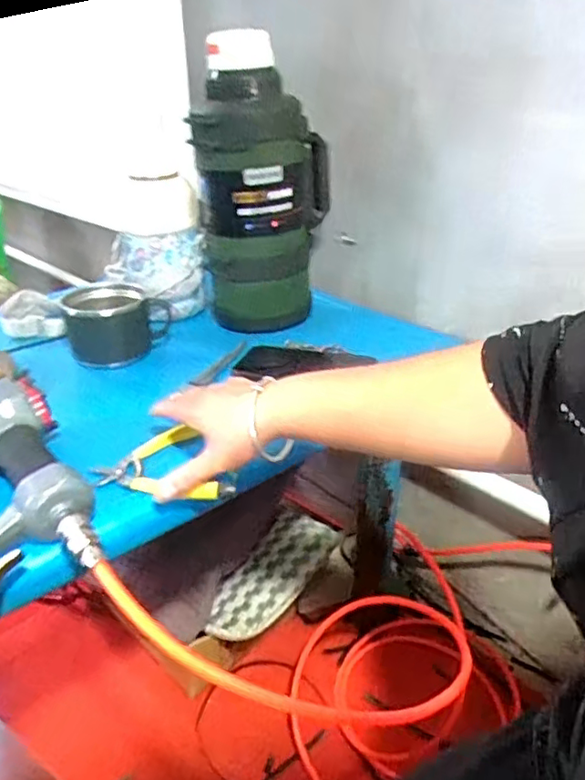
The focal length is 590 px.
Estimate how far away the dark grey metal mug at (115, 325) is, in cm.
79.5
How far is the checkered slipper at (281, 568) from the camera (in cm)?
90.6
